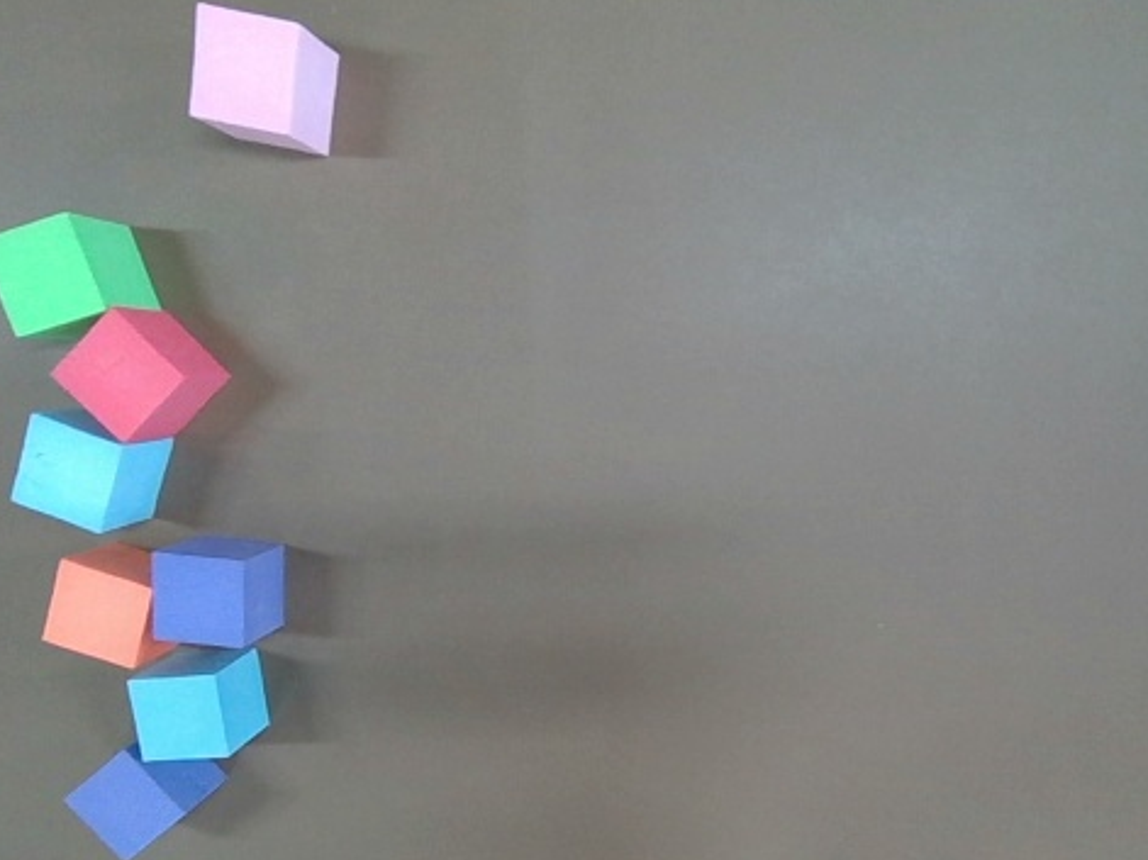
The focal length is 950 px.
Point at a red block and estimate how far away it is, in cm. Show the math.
Location: (142, 373)
Opposite edges: (97, 420), (184, 328)
Size in pixels = √((184 - 97)² + (420 - 328)²) = 127 px
True size ≈ 8.1 cm
Depth = focal length · true size / size in pixels = 950 · 8.1 / 127 = 60.6 cm
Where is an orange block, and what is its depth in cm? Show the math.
Location: (103, 600)
Opposite edges: (104, 658), (129, 546)
Size in pixels = √((129 - 104)² + (658 - 546)²) = 115 px
True size ≈ 7.8 cm
Depth = focal length · true size / size in pixels = 950 · 7.8 / 115 = 64.4 cm
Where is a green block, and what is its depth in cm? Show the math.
Location: (64, 266)
Opposite edges: (50, 218), (85, 325)
Size in pixels = √((85 - 50)² + (325 - 218)²) = 113 px
True size ≈ 6.4 cm
Depth = focal length · true size / size in pixels = 950 · 6.4 / 113 = 53.8 cm
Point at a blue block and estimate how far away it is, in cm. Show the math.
Location: (98, 483)
Opposite edges: (73, 522), (104, 430)
Size in pixels = √((104 - 73)² + (522 - 430)²) = 97 px
True size ≈ 6.5 cm
Depth = focal length · true size / size in pixels = 950 · 6.5 / 97 = 63.7 cm
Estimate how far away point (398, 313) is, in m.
0.629
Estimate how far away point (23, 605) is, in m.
0.676
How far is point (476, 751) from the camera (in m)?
0.692
